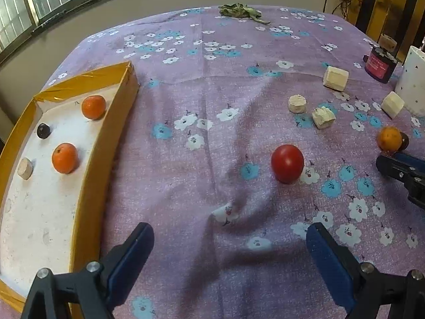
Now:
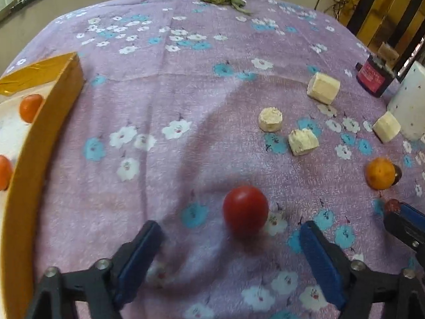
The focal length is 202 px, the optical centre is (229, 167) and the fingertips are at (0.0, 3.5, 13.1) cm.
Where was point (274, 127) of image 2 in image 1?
[301, 109]
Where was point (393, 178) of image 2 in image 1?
[400, 141]
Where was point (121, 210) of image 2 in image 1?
[191, 172]
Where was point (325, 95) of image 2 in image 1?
[337, 83]
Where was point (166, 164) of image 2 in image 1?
[224, 136]
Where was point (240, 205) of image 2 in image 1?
[284, 156]
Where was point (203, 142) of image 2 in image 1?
[249, 122]
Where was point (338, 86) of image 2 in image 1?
[346, 75]
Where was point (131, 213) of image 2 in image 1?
[199, 173]
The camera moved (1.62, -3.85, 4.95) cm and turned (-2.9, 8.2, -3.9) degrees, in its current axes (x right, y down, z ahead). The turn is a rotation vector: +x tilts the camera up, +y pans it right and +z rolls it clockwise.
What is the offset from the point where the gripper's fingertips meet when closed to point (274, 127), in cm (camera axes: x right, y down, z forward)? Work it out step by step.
Same point in image 1: (301, 109)
Lens distortion: too large to triangulate
Depth by eye ≈ 17.3 cm
Right of the camera ≈ 4.0 cm
Down from the camera ≈ -3.5 cm
From the fingertips = (right, down, depth) - fingertips = (4.0, -3.5, 17.3) - (0.0, 3.5, 13.1) = (4.0, -7.0, 4.2) cm
Between the fingers? no
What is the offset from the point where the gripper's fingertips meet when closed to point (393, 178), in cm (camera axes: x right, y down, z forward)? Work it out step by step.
Same point in image 1: (400, 141)
Lens distortion: too large to triangulate
Depth by eye ≈ 15.1 cm
Right of the camera ≈ 16.3 cm
Down from the camera ≈ 1.0 cm
From the fingertips = (right, down, depth) - fingertips = (16.3, 1.0, 15.1) - (0.0, 3.5, 13.1) = (16.3, -2.5, 2.0) cm
Between the fingers? no
